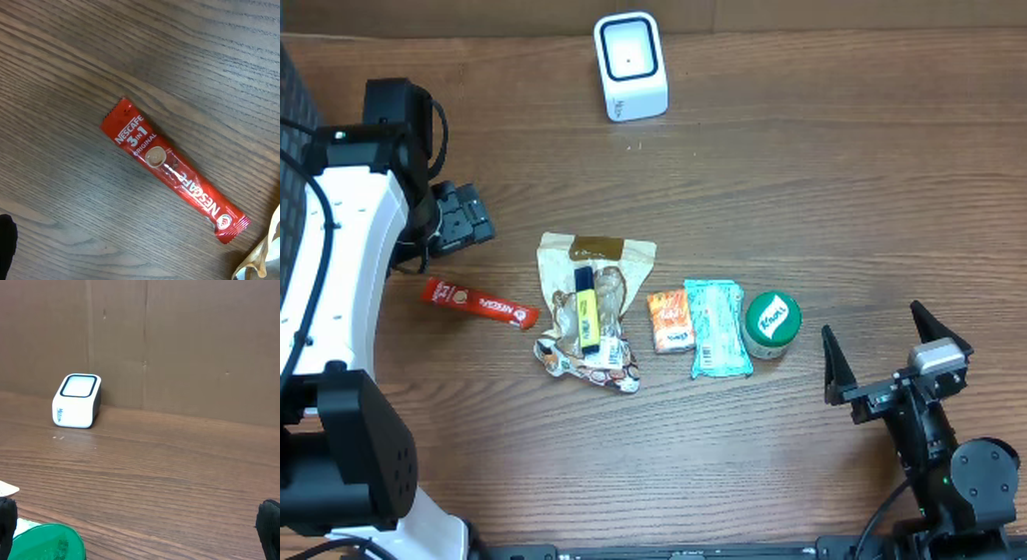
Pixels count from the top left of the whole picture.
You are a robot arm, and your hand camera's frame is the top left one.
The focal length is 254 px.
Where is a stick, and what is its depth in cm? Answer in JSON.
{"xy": [171, 172], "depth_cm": 21.3}
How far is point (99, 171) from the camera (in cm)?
23.1
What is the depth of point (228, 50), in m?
0.193
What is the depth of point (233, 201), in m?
0.227
